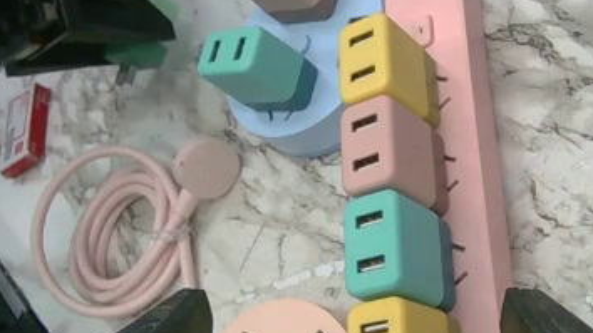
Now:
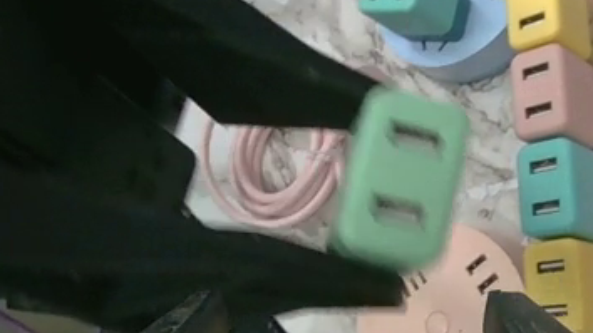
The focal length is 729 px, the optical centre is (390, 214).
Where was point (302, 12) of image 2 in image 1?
[161, 93]
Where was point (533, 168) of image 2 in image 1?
[359, 222]
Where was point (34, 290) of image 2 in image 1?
moved
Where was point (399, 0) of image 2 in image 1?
[237, 61]
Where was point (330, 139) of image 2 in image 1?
[176, 219]
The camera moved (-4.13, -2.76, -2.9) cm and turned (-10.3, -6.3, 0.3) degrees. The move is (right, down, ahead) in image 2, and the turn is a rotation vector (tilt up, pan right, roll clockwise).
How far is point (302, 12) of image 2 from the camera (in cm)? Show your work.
In image 1: (161, 93)
Lens distortion: small
With the camera's turn undone = (161, 93) rotated by (10.3, 6.3, -0.3) degrees = (237, -41)
Disparity in x = 237 − 302 = -65 px
Pixels from centre = 237 − 390 = -153 px
Depth = (focal length × move right − pixels from centre × move ahead) ÷ disparity = (729 × (-4.13) − (-153) × (-2.9)) ÷ (-65) = (-3010.77 − 443.7) ÷ (-65) = -3454.47 ÷ (-65) = 53.1 cm
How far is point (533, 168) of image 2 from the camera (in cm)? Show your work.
In image 1: (359, 222)
Lens distortion: small
With the camera's turn undone = (359, 222) rotated by (10.3, 6.3, -0.3) degrees = (439, 90)
Disparity in x = 439 − 533 = -94 px
Pixels from centre = 439 − 390 = 49 px
Depth = (focal length × move right − pixels from centre × move ahead) ÷ disparity = (729 × (-4.13) − 49 × (-2.9)) ÷ (-94) = (-3010.77 − (-142.1)) ÷ (-94) = -2868.67 ÷ (-94) = 30.5 cm
